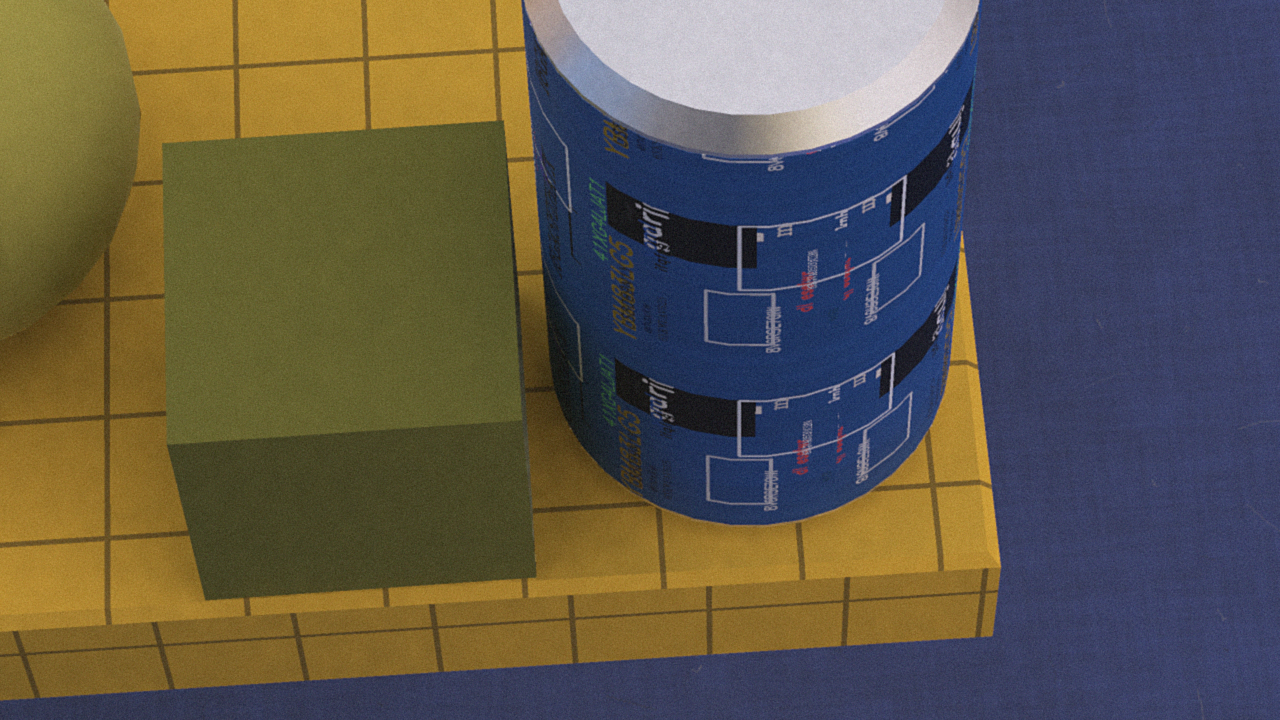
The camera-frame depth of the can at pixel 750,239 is 61 centimeters.
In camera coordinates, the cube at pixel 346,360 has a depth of 65 centimeters.
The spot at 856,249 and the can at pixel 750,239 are 2 centimeters apart.
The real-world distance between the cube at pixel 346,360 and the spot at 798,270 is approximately 8 centimeters.
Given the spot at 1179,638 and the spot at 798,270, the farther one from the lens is the spot at 1179,638.
